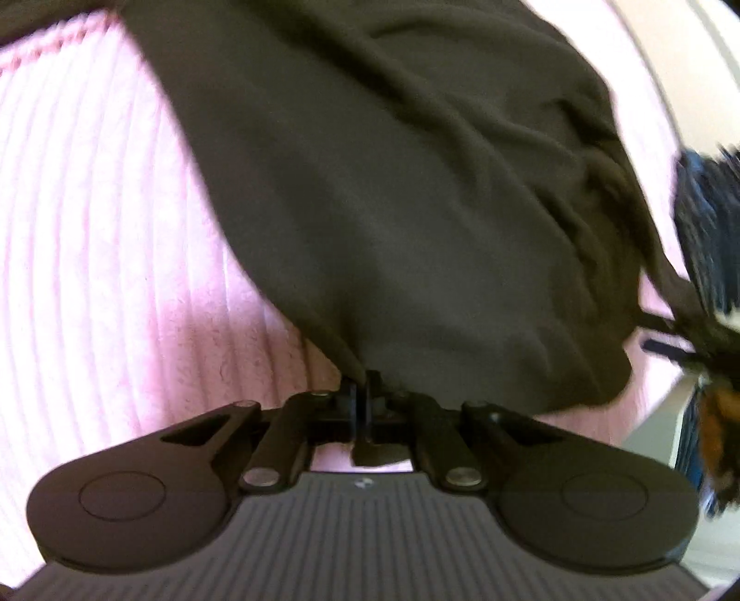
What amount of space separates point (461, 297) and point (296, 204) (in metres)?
0.09

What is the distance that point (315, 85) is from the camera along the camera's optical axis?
13.4 cm

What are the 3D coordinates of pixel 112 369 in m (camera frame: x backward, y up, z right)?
(-0.103, -0.027, -0.097)

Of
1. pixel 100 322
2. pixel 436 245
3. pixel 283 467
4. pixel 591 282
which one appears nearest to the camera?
pixel 283 467

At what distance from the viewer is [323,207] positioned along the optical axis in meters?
0.13

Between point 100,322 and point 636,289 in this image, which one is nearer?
point 100,322

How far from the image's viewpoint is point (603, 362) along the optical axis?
0.20 metres

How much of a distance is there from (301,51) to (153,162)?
8.5 cm

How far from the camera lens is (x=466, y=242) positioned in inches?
6.51

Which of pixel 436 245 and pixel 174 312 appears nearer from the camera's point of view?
pixel 174 312

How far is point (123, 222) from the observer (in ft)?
0.35

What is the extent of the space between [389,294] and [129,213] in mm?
111

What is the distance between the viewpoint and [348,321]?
0.446 feet

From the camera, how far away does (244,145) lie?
4.81 inches

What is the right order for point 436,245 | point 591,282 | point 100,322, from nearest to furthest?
point 100,322 < point 436,245 < point 591,282

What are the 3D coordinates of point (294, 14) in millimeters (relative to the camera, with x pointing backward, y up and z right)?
(-120, 136, -34)

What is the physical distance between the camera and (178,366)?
115 millimetres

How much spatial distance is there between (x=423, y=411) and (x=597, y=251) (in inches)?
8.13

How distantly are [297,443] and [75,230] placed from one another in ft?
0.39

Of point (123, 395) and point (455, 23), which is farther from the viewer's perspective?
point (455, 23)

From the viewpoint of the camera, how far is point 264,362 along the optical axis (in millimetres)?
130

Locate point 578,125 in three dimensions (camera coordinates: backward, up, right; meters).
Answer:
(-0.221, 0.143, 0.175)

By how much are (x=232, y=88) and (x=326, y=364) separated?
12.2cm
